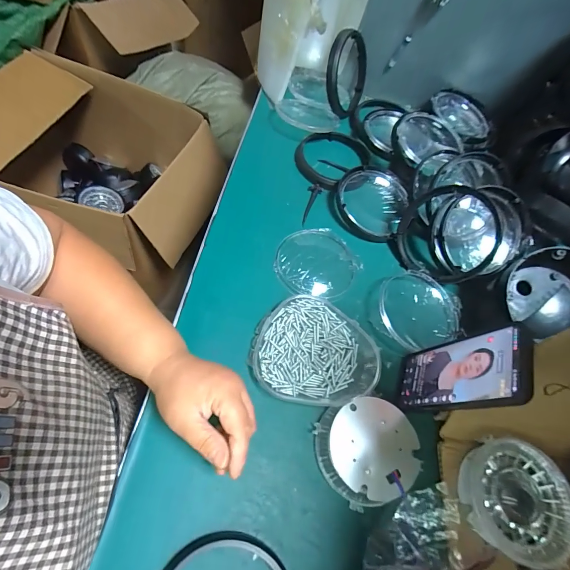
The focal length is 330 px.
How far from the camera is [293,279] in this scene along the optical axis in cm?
46.9

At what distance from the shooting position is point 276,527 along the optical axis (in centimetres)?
33.5

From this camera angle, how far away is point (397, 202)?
0.593 meters

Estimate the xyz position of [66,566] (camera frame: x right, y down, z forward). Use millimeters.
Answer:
(-160, 206, 231)

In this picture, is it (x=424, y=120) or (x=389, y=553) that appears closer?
(x=389, y=553)

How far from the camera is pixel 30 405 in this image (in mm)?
229

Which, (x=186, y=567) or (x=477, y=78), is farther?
(x=477, y=78)

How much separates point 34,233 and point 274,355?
282 mm

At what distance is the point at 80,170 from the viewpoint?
4.242ft

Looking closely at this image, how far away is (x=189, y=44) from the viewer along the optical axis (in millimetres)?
1750

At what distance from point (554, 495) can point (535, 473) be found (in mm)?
24

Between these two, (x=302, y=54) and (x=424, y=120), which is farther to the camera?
(x=302, y=54)

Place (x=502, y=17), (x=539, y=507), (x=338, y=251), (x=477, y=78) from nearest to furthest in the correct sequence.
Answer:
(x=539, y=507) < (x=338, y=251) < (x=502, y=17) < (x=477, y=78)

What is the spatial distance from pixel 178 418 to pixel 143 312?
0.124 meters

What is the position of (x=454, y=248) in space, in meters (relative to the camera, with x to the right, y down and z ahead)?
(0.279, -0.059, 0.560)

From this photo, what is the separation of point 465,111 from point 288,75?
14.97 inches

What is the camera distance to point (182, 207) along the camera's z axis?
1.211 meters

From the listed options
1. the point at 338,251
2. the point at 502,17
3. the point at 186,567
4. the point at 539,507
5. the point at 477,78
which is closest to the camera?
the point at 186,567

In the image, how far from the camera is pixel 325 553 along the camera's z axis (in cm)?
33.1

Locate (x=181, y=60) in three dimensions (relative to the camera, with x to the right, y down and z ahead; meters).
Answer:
(-0.437, -0.939, 1.394)

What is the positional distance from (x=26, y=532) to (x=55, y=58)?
1346 millimetres

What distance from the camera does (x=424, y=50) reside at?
0.678m

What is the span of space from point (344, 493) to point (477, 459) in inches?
6.08
